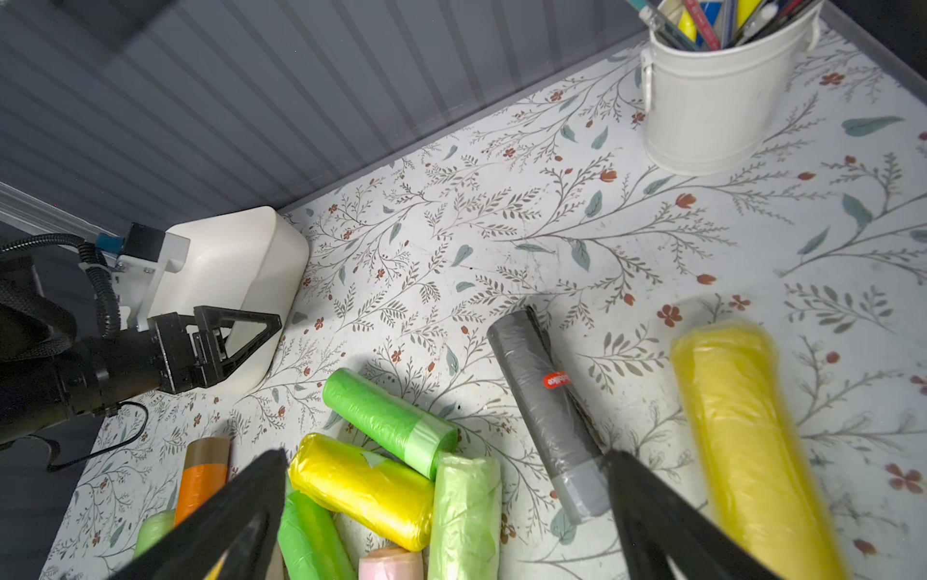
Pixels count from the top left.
Prompt: Am I to the right of the dark grey roll at 542,387, meaning I should slide left? Return a boolean.
Response: False

Prompt: how far from the green roll at 403,427 are the gripper tips right now
Tell me briefly.
Response: Around 20.8 cm to the green roll at 403,427.

Prompt: Is the yellow roll at 770,512 right of the gripper or left of it? Tell me briefly.
Response: Right, that's it.

Prompt: how far till the fingertips are even with the dark grey roll at 542,387
Tell me briefly.
Response: Still 12.9 cm.

